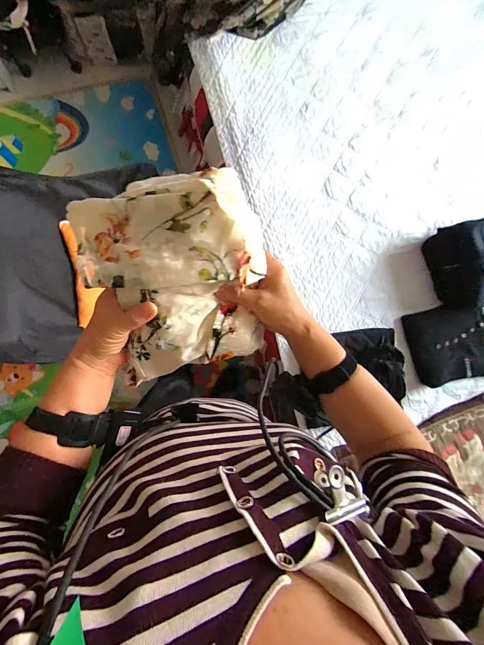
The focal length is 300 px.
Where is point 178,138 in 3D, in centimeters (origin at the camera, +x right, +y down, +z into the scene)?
(-28.1, -81.5, 130.8)

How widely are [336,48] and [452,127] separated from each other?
46.6 cm

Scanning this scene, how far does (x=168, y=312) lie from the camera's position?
13.06 inches

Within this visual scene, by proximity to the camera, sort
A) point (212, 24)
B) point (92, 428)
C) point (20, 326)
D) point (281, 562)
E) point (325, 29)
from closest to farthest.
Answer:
point (281, 562)
point (92, 428)
point (20, 326)
point (212, 24)
point (325, 29)

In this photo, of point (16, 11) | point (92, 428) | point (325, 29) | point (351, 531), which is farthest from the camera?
point (16, 11)

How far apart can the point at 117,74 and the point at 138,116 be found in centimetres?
21.4

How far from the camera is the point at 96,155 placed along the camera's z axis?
4.340 feet

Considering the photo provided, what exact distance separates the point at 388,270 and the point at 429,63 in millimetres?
725

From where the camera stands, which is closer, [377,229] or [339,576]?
[339,576]

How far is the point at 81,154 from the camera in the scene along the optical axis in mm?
1318

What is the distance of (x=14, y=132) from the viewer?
128.1cm

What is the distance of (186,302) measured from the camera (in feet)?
1.096

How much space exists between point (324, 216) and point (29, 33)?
1.341 meters

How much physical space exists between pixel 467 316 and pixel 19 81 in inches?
77.67

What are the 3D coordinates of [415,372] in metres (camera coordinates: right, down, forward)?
(0.546, 0.159, 0.934)

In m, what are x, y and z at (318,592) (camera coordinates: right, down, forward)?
(0.046, 0.161, 0.176)

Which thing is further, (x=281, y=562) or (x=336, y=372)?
(x=336, y=372)

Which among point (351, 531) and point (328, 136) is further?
point (328, 136)

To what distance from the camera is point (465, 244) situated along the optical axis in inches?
33.89

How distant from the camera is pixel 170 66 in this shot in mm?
1041

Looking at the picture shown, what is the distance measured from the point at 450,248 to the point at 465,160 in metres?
0.338

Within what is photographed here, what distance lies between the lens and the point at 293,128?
94.9 cm

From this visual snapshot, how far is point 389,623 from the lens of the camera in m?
0.162
